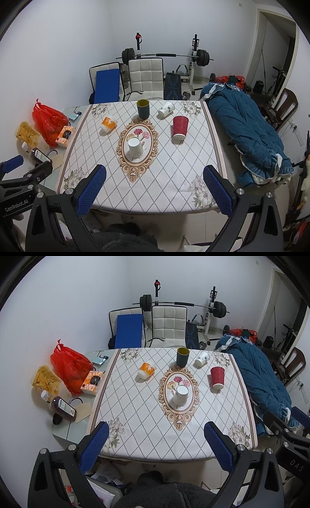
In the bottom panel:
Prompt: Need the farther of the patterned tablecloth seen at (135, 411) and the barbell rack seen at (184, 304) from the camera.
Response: the barbell rack

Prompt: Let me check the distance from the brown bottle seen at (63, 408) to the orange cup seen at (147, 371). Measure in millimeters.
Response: 465 mm

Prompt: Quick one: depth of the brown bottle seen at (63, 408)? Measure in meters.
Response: 0.429 m

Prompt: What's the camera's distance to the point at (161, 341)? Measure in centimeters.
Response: 131.6 cm

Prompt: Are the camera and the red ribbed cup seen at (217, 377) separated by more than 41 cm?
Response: yes

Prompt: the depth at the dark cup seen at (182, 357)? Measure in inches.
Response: 24.5 in

